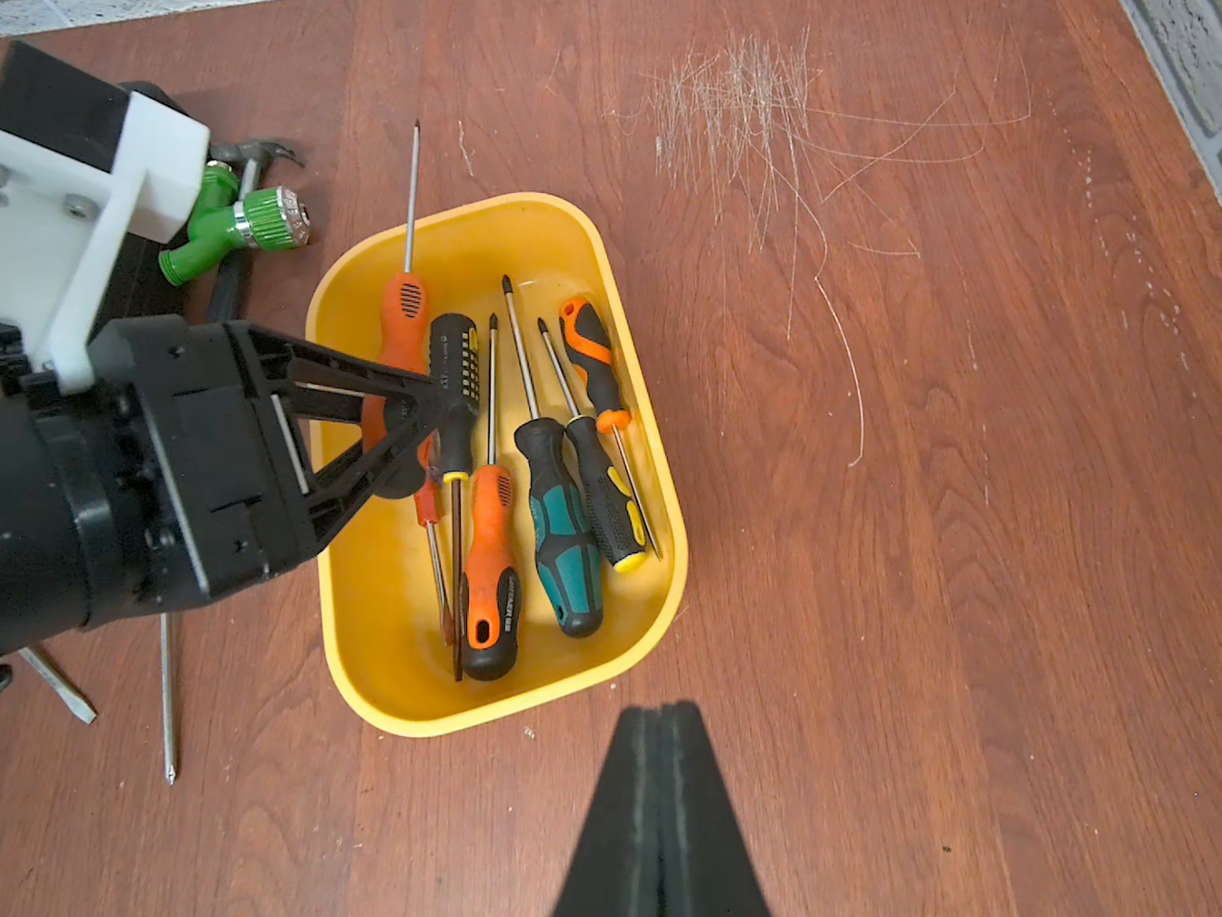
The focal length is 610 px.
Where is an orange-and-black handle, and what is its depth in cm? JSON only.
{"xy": [579, 321], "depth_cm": 35.8}
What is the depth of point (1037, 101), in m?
0.436
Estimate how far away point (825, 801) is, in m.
0.289
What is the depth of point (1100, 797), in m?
0.284
